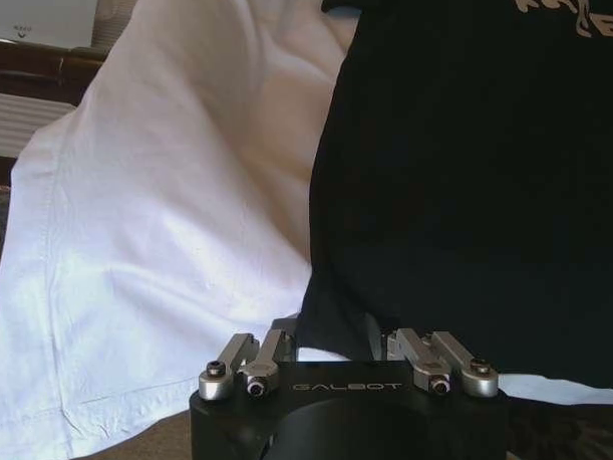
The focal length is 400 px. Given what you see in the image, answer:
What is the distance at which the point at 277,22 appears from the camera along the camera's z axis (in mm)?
386

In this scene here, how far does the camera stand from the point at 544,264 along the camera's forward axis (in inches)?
10.99

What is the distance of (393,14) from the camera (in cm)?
39.5

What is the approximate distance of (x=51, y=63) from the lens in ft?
1.161

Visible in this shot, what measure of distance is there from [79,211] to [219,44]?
0.554 feet

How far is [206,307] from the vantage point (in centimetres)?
24.0

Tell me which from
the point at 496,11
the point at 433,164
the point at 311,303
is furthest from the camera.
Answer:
the point at 496,11

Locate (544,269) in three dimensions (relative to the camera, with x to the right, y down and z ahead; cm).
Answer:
(17.0, 2.8, 27.8)

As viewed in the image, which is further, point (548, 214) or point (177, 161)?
point (548, 214)

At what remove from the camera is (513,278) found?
0.275 metres

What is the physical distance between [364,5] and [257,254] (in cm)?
30.4

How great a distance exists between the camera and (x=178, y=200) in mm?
230

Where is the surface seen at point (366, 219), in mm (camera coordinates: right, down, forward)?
(42, -7, 275)

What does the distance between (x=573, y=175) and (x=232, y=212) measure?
26.6cm

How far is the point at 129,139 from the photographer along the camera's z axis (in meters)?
0.232

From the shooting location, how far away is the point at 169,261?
233 millimetres

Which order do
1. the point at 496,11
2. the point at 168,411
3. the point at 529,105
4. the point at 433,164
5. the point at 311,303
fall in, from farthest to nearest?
1. the point at 496,11
2. the point at 529,105
3. the point at 433,164
4. the point at 168,411
5. the point at 311,303

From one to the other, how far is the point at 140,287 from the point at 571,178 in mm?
323

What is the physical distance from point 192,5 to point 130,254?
0.694 feet

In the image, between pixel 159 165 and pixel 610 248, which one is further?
pixel 610 248

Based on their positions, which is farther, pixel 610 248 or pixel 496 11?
pixel 496 11

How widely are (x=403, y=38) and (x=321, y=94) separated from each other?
0.345ft

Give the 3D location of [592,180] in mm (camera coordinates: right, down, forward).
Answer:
(226, -39, 307)
